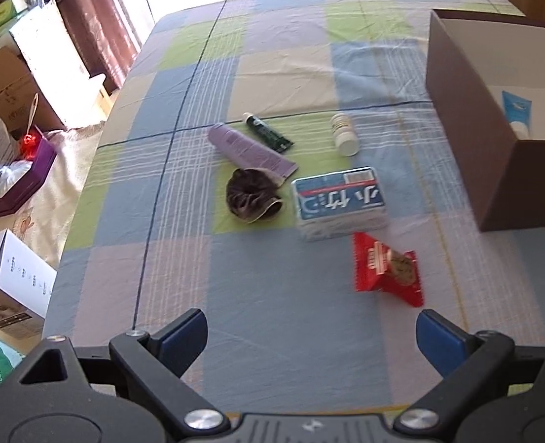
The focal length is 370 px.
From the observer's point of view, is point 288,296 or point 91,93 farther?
point 91,93

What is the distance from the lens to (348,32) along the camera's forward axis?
0.559 meters

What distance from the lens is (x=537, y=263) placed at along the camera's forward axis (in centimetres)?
27.8

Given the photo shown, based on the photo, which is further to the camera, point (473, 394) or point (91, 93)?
point (91, 93)

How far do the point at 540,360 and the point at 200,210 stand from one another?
0.349 m

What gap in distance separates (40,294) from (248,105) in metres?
0.552

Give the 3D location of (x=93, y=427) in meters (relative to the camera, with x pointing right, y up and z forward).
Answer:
(-0.033, -0.036, 0.053)

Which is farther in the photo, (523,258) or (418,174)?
(418,174)

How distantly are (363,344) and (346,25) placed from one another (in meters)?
0.539

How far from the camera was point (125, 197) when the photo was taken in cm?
42.0

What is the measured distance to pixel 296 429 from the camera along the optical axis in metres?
0.056

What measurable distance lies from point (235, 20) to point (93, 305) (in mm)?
579

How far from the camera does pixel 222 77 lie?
1.747ft

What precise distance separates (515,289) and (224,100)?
1.405 feet

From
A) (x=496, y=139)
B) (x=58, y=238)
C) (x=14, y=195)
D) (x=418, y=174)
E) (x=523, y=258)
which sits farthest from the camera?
(x=14, y=195)

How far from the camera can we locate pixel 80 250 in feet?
1.260

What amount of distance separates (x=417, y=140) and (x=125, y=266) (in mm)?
350

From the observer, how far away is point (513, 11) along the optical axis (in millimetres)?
565

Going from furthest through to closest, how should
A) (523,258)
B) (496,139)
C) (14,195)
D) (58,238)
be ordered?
(14,195) > (58,238) > (523,258) > (496,139)

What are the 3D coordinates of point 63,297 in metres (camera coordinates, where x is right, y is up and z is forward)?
(-0.231, -0.081, 0.351)

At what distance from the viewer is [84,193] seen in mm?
440

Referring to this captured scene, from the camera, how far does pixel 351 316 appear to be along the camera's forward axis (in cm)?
29.1

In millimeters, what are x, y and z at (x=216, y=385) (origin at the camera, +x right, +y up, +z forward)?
(-48, -132, 276)
